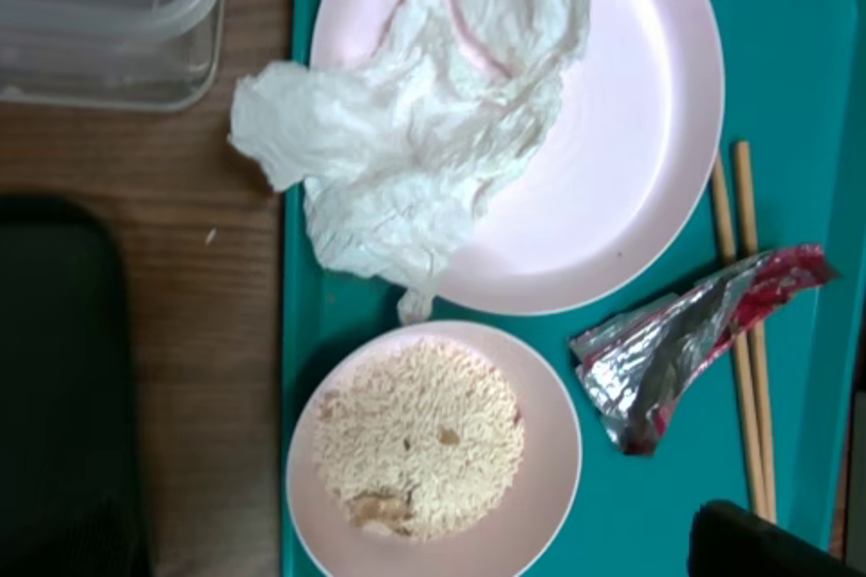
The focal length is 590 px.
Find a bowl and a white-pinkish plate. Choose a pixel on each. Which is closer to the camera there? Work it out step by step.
Bowl: pixel (405, 574), depth ≈ 24.8 cm
White-pinkish plate: pixel (585, 220), depth ≈ 27.4 cm
Comparison: 24.8 < 27.4
Closer: bowl
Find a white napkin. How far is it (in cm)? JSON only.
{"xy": [405, 134], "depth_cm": 23.9}
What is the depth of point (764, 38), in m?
0.290
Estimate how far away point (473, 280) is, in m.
0.260
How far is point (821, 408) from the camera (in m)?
0.322
